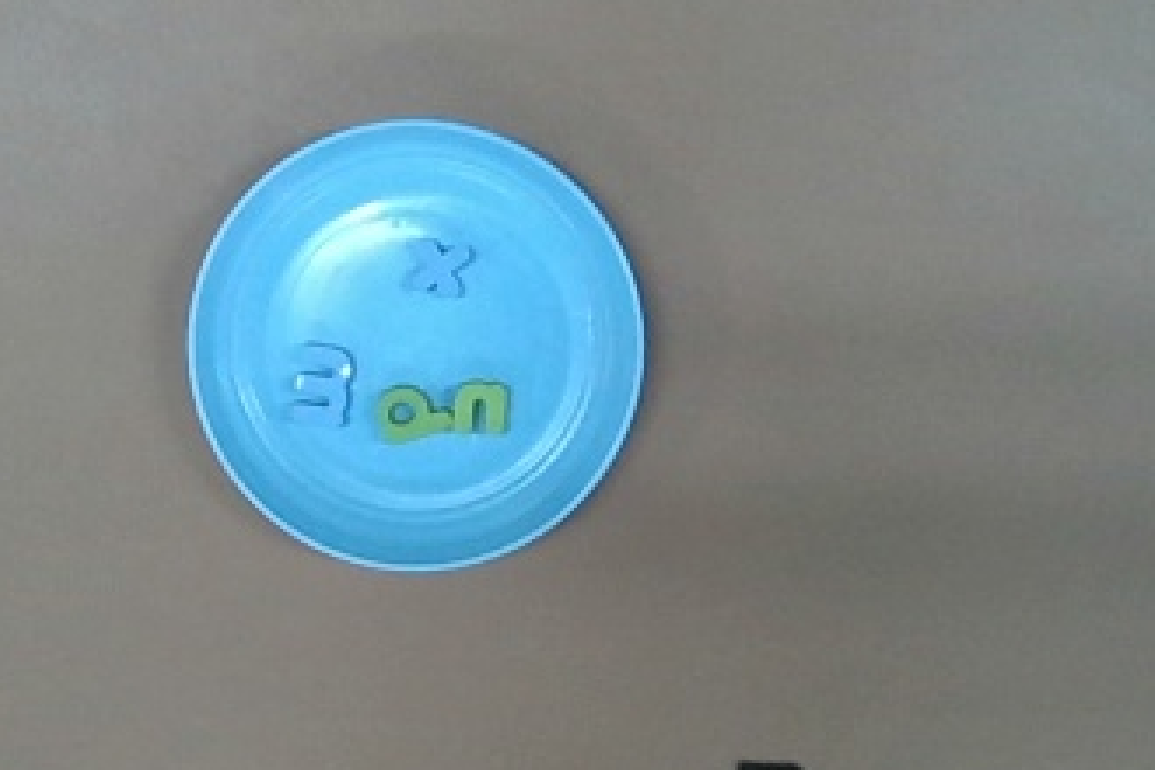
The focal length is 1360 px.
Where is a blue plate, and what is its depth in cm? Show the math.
Position in the image: (302, 260)
Edge pixels: (187, 346), (645, 346)
Apparent size = 645 - 187 = 458 px
Physical size ≈ 20.2 cm
Distance = focal length · physical size / apparent size = 1360 · 20.2 / 458 = 60.0 cm
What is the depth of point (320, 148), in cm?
58.7
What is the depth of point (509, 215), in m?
0.606
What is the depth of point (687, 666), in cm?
63.4
